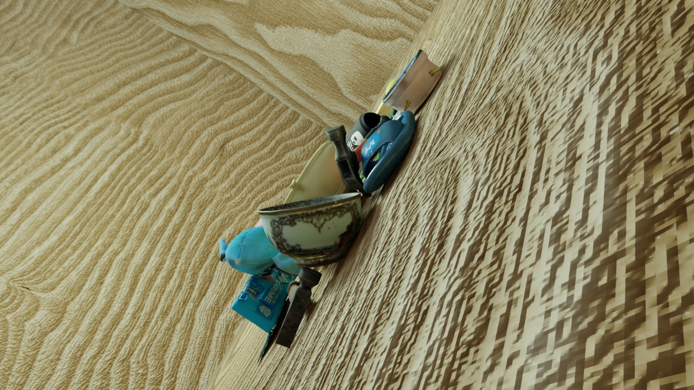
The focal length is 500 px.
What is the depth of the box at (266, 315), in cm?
107.6
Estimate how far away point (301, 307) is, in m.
0.873
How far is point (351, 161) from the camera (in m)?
0.913
